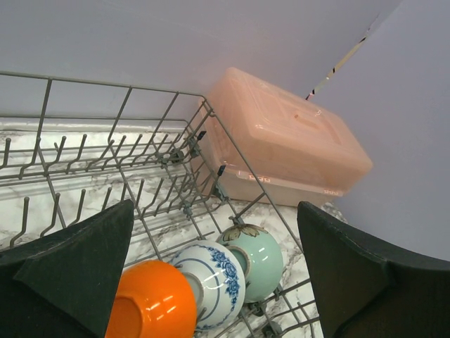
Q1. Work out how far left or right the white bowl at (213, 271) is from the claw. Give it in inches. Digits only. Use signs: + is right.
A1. -0.4

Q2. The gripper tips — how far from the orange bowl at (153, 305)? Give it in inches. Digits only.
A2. 7.3

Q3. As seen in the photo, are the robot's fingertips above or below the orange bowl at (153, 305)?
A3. above

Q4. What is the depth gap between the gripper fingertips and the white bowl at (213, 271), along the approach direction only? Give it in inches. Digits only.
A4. 1.7

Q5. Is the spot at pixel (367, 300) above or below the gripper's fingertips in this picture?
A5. below

